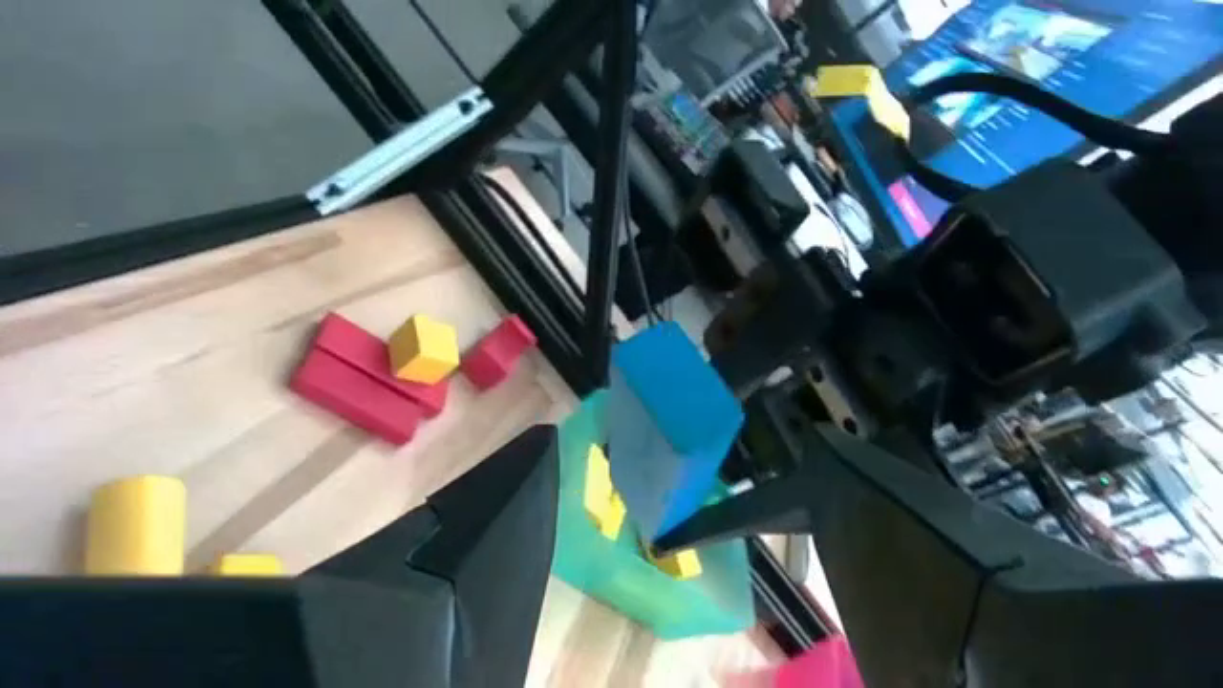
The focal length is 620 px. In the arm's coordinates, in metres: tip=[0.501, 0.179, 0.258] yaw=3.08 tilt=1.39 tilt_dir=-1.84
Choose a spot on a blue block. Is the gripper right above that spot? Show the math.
Blue block: at (671, 425)
Spot straight below the gripper: below the image
Gap right in the image ≈ 0.005 m
Gap up in the image ≈ 0.015 m
Image right, in the arm's axes = (cos(yaw), sin(yaw)) = (cos(3.08), sin(3.08)) = (-0.998, 0.062)
Image up, in the arm's axes = (-sin(yaw), cos(yaw)) = (-0.062, -0.998)
Move = gap right × image right + gap up × image up = 0.005 × (-0.998, 0.062) + 0.015 × (-0.062, -0.998) = (-0.006, -0.015) m
Goal = tip + move = (0.501, 0.179) + (-0.006, -0.015) = (0.495, 0.164) m
Distance to move = √((-0.006)² + (-0.015)²) = 0.016 m
Lined up (within 0.02 m)? 0.016 < 0.02, so yes
